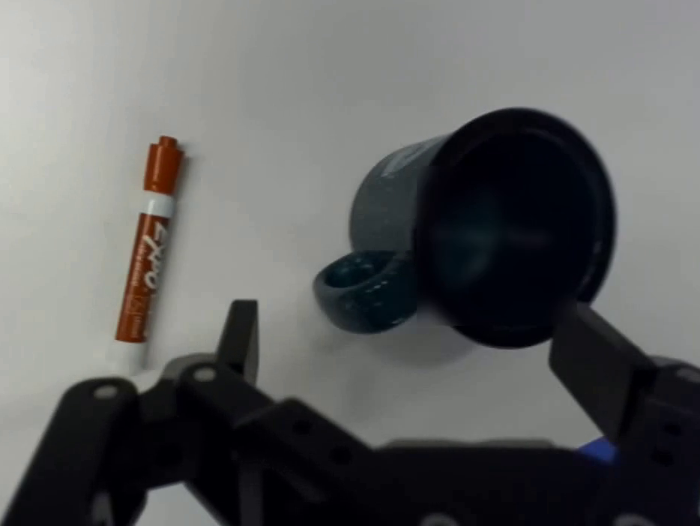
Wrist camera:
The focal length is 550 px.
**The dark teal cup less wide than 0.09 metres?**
no

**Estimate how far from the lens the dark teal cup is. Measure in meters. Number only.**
0.300

